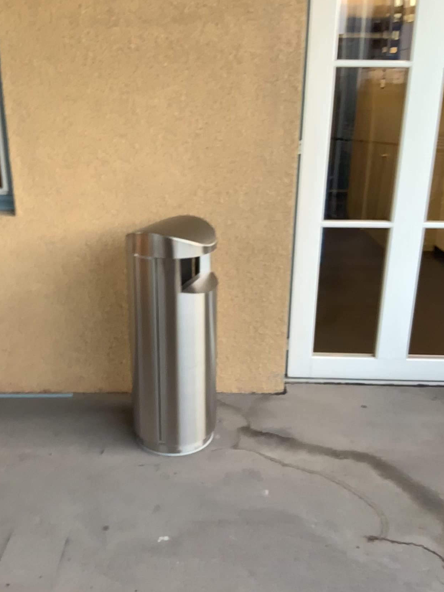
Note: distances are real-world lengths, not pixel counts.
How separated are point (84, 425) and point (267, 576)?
49.9 inches

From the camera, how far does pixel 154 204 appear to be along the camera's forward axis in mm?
2859

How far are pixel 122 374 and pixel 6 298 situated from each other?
2.41 feet

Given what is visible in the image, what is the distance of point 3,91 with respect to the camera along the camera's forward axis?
107 inches

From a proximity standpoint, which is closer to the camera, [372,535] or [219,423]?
[372,535]

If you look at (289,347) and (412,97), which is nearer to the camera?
(412,97)

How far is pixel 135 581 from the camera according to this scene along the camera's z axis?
1963 millimetres

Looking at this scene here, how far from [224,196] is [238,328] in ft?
2.32

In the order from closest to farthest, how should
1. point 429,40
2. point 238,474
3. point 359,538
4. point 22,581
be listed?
point 22,581 → point 359,538 → point 238,474 → point 429,40

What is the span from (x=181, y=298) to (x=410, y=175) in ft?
4.57

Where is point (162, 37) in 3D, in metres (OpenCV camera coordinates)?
(-0.27, -1.18, 2.60)

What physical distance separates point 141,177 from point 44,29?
791mm

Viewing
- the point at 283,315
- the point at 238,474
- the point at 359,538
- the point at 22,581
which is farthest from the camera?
the point at 283,315

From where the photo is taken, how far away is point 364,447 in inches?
107

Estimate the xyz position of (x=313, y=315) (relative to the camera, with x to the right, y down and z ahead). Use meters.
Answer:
(0.64, 0.13, 4.03)

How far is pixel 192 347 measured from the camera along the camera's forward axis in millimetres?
2532

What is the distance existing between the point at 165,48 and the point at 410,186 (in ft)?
4.55

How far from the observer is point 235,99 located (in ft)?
8.86

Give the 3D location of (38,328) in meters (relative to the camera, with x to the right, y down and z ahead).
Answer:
(-0.98, 0.17, 3.07)

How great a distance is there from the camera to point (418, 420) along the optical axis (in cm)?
295

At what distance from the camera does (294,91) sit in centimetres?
278

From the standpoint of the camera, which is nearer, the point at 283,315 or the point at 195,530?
the point at 195,530

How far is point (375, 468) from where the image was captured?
2577mm
